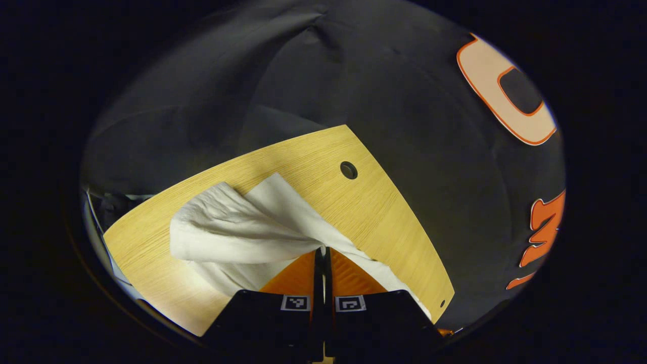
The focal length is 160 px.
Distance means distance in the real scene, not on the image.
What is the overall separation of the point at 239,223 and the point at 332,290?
196mm

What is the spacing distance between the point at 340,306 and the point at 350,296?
0.034 feet

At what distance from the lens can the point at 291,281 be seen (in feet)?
0.278

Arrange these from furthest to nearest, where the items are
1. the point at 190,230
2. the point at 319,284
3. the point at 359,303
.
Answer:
1. the point at 190,230
2. the point at 319,284
3. the point at 359,303

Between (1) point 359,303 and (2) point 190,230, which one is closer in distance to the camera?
(1) point 359,303

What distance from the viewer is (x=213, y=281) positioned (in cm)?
16.4

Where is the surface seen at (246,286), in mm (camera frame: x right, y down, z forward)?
(-118, 175, 182)

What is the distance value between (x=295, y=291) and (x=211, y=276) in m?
0.204

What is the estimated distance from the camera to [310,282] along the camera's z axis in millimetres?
86

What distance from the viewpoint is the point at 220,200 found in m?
0.228

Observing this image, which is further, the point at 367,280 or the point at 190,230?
the point at 190,230

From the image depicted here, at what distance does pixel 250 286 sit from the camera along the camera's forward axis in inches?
7.29

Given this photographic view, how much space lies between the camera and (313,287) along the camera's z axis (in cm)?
8.0

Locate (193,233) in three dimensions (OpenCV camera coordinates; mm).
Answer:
(-194, 80, 174)

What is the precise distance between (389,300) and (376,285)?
22 mm

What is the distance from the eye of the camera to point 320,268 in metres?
0.106

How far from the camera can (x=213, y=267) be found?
17.7cm

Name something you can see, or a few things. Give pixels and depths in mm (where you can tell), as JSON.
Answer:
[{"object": "desk", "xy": [374, 217]}, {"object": "white trousers", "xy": [237, 232], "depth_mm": 211}]
